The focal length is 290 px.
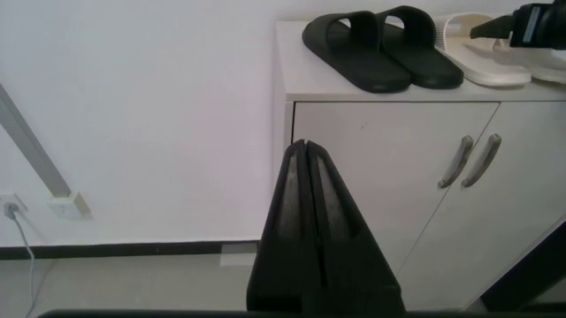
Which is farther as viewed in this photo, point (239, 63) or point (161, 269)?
point (161, 269)

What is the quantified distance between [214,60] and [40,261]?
0.954 meters

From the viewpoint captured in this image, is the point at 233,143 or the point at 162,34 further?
the point at 233,143

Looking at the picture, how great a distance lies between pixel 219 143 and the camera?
73.5 cm

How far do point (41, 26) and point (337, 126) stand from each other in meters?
0.595

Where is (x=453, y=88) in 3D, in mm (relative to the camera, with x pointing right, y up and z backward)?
(219, 93, -357)

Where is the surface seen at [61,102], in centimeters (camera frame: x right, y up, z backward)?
(-48.4, 13.6, -63.8)

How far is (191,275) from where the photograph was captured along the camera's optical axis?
97.8 cm

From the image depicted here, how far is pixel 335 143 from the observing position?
1.240 ft

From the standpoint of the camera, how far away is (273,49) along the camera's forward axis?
588 mm

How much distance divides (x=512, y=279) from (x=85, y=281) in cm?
127.7

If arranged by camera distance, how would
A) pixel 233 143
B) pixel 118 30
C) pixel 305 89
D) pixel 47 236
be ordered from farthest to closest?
pixel 47 236, pixel 233 143, pixel 118 30, pixel 305 89

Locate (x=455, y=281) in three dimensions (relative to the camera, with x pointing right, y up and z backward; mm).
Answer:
(440, -295, -705)

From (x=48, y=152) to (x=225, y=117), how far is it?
1.508ft

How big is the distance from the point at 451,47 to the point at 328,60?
0.196 meters

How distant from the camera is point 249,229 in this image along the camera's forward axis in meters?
0.970

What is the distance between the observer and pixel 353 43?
404 millimetres

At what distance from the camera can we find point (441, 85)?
349 millimetres

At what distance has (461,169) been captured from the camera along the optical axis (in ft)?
1.397

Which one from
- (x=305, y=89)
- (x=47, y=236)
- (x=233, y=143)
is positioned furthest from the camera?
(x=47, y=236)

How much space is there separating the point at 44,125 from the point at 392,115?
0.759 meters

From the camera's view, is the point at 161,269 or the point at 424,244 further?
the point at 161,269

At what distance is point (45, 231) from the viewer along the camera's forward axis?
91.2 centimetres
